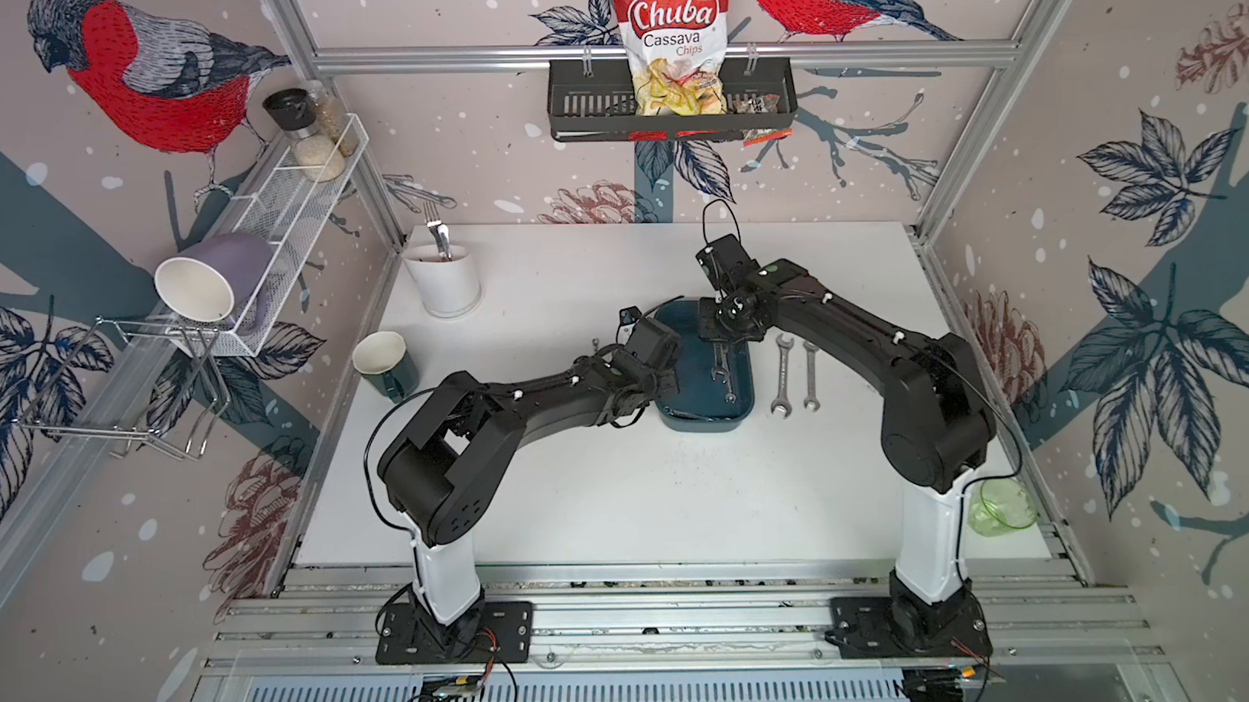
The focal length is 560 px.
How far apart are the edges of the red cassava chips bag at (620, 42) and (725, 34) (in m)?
0.161
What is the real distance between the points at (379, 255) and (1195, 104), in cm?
136.8
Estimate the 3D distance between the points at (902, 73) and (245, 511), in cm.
129.4
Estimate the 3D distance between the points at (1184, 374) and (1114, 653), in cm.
38.0
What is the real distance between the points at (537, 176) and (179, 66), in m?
0.609
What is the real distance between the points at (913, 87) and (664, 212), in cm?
54.7
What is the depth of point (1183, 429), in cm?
69.8
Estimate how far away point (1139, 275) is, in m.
0.746
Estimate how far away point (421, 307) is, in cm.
110.0
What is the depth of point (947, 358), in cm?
52.8
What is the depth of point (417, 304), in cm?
110.4
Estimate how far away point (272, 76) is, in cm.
88.0
